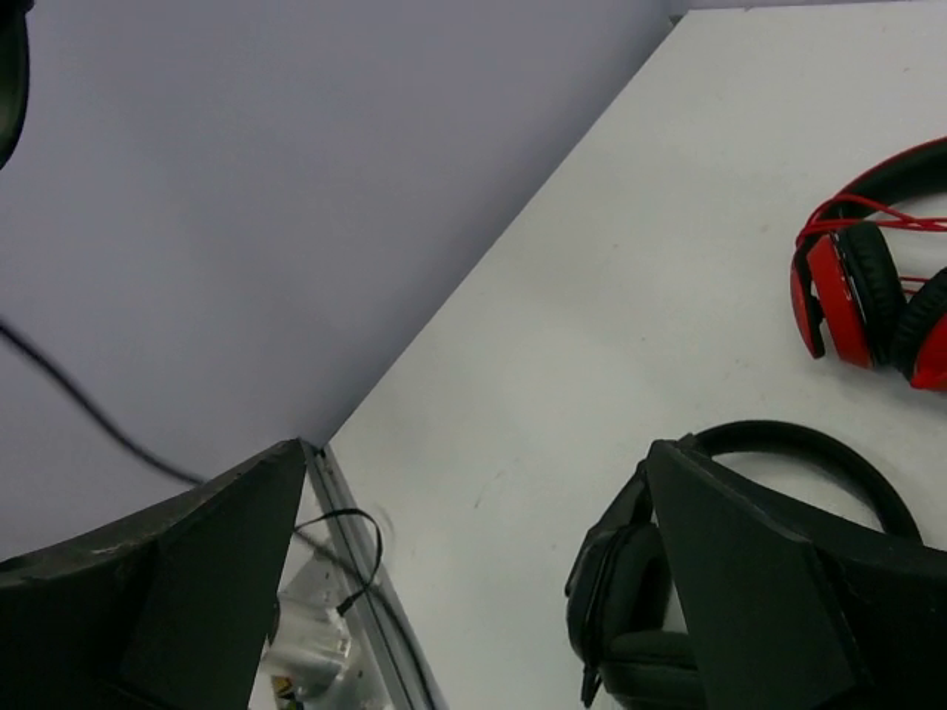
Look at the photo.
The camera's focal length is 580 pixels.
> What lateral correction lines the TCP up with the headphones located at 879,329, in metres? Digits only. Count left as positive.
-0.223
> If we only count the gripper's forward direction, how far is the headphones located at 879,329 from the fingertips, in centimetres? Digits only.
14.1
